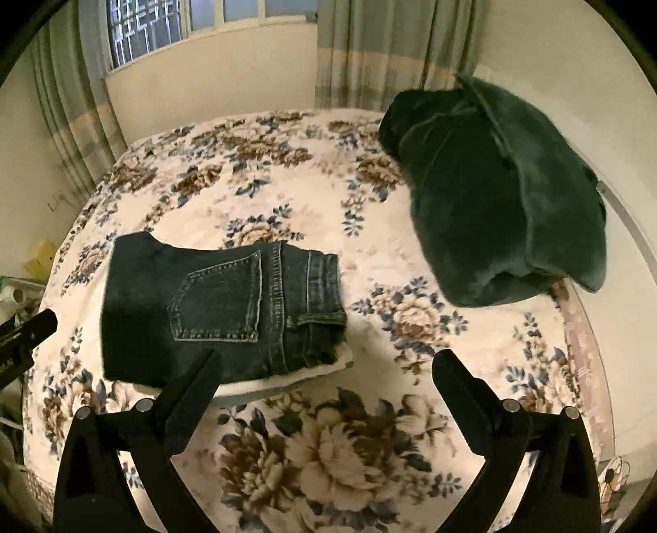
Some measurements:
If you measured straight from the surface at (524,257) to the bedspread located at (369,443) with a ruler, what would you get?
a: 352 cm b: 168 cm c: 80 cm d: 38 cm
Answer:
d
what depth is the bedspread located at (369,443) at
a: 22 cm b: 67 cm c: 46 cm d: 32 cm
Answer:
d
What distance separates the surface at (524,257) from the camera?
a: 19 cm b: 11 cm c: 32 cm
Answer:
c
